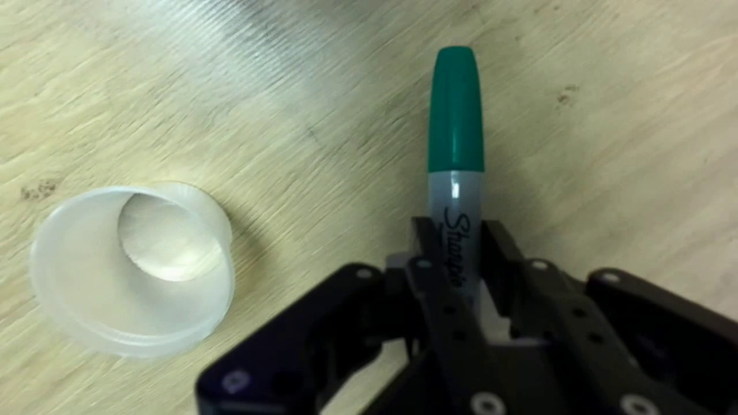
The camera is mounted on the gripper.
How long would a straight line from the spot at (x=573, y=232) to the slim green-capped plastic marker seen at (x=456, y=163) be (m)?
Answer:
0.250 m.
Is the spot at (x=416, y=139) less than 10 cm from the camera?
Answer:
Nope.
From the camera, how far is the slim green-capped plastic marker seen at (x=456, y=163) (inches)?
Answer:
6.4 in.
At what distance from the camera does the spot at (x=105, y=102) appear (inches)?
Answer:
11.7 in.
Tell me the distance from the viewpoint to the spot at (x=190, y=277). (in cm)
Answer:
33.9 cm.
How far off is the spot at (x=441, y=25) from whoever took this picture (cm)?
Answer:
30.7 cm.
